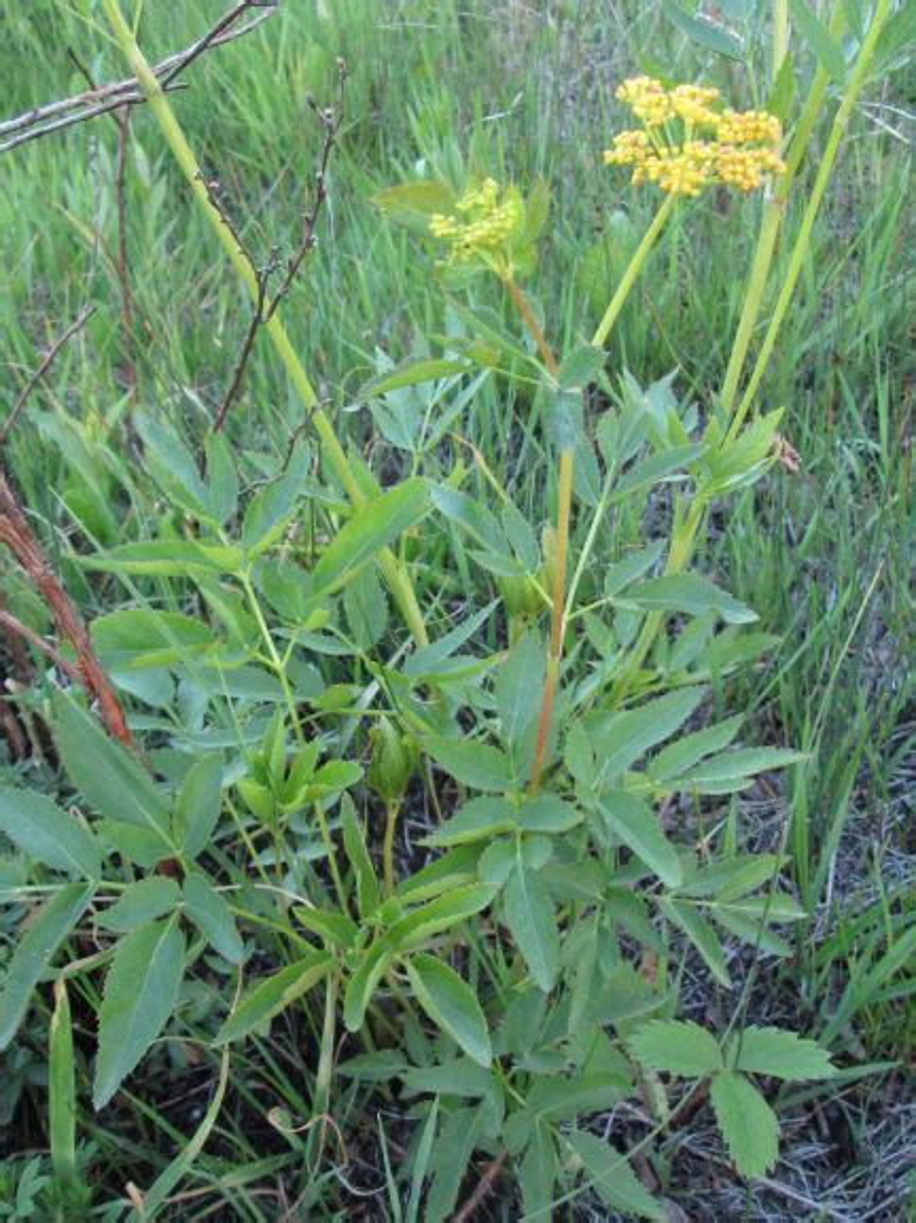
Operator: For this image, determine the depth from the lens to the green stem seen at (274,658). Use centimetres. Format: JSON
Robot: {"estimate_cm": 65}
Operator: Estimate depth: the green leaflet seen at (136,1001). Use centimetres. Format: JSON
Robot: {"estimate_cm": 59}
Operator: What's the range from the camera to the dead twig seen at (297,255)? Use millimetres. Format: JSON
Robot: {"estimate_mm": 788}
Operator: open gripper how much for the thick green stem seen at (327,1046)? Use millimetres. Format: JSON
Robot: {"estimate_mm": 5}
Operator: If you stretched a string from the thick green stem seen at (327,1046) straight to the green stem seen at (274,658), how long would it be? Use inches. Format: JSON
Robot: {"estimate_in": 6}
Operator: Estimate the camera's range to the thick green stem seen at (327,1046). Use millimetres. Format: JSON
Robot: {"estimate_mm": 691}
